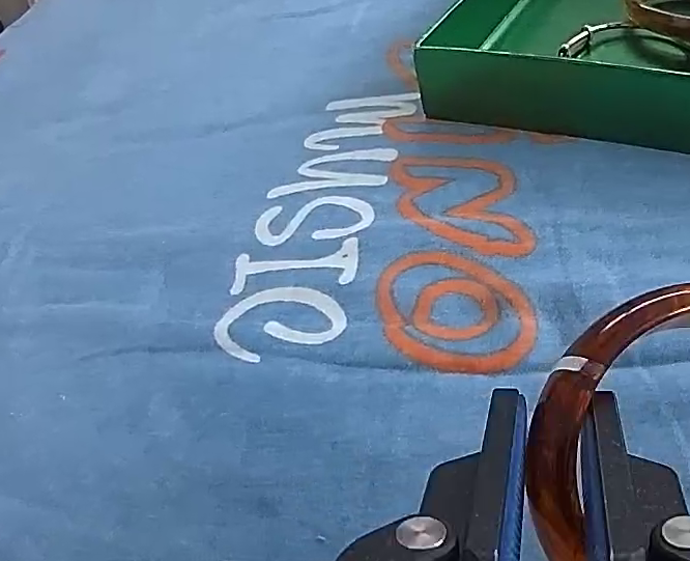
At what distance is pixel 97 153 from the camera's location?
0.35 meters

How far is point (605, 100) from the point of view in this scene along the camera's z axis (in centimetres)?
21.5

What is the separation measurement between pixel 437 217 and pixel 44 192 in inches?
9.59

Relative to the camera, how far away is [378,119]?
0.918 feet

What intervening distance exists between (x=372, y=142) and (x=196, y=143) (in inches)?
4.01

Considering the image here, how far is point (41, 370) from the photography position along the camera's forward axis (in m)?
0.24

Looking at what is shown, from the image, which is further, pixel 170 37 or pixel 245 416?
pixel 170 37

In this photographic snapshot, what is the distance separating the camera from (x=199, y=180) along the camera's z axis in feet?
0.95

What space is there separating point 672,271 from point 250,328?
0.462ft

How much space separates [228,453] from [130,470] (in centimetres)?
3.9

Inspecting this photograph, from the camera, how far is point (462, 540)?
0.250ft

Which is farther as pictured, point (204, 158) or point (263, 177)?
point (204, 158)

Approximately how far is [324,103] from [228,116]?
5.5cm

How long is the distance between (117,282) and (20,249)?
9.4cm

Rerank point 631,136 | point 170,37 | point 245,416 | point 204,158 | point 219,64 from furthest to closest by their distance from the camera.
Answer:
point 170,37 > point 219,64 > point 204,158 > point 631,136 > point 245,416

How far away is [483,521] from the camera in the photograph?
0.08m

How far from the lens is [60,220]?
0.31 m

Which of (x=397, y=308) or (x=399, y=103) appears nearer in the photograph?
(x=397, y=308)

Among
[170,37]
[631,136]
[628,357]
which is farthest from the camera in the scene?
[170,37]

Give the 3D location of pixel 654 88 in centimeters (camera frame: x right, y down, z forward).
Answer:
(10.8, -6.9, 20.1)

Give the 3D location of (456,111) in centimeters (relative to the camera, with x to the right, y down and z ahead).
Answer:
(4.5, -7.0, 25.8)

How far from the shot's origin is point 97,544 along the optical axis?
184 millimetres

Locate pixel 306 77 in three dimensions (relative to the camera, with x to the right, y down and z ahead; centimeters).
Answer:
(-2.5, -10.6, 33.1)
